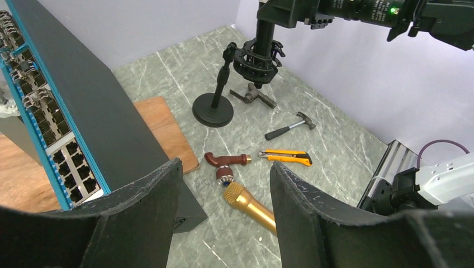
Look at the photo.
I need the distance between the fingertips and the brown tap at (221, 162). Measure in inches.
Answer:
Approximately 15.8 inches.
